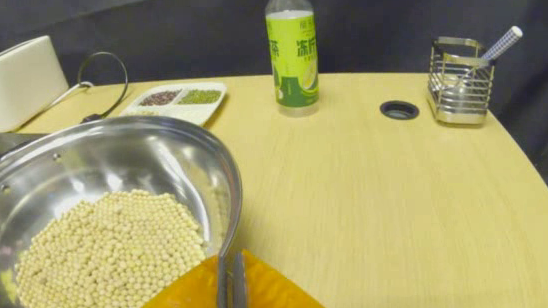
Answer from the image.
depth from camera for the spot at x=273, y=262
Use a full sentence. Along the camera's viewing axis, the spot at x=273, y=262 is 234 millimeters out.
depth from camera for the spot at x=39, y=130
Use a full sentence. Along the camera's viewing axis, the spot at x=39, y=130 is 466 millimeters out.
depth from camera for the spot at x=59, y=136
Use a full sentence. Along the camera's viewing axis, the spot at x=59, y=136 is 253 millimeters out.
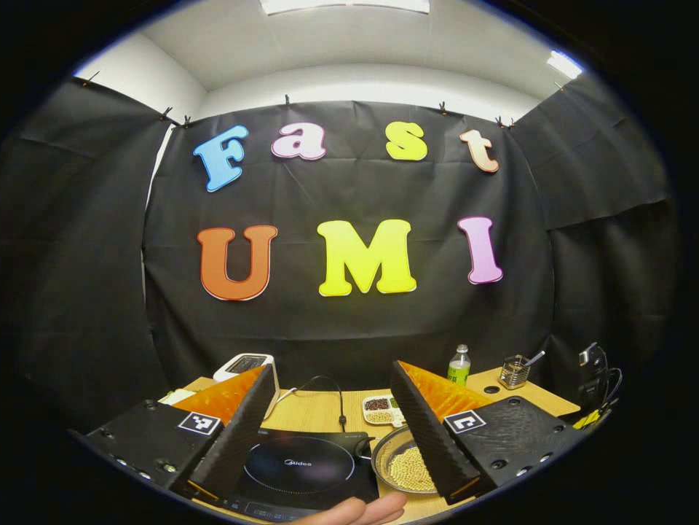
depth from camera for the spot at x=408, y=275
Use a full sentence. Along the camera's viewing axis, the spot at x=408, y=275 is 759 millimeters out.
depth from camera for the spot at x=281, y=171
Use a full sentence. Along the camera's viewing axis, the spot at x=281, y=171 is 775 millimeters out.
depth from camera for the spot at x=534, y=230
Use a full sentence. Along the camera's viewing axis, the spot at x=534, y=230 is 746 millimeters out.
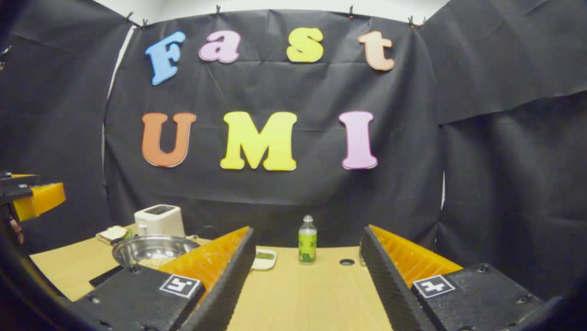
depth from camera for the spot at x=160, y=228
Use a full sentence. Along the camera's viewing axis, the spot at x=160, y=228 is 657 millimeters out.
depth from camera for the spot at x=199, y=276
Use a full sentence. Along the camera's viewing axis, the spot at x=199, y=276 is 87 millimeters out.
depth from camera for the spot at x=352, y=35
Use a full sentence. Along the camera's viewing axis, the spot at x=352, y=35 is 915 millimeters out.
